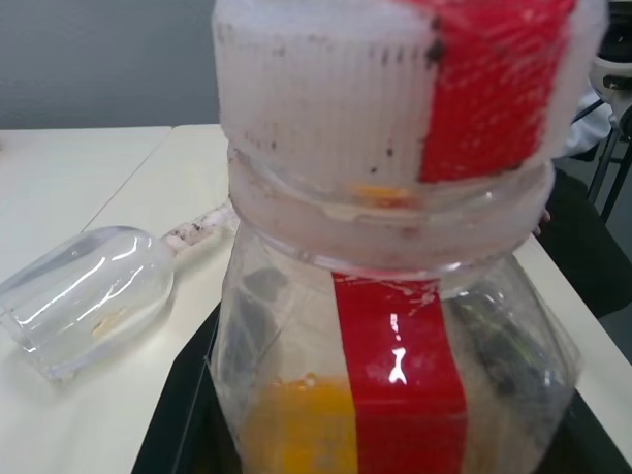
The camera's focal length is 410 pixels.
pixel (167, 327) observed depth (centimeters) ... 26
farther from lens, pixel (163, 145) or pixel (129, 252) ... pixel (163, 145)
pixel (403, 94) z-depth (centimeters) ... 13
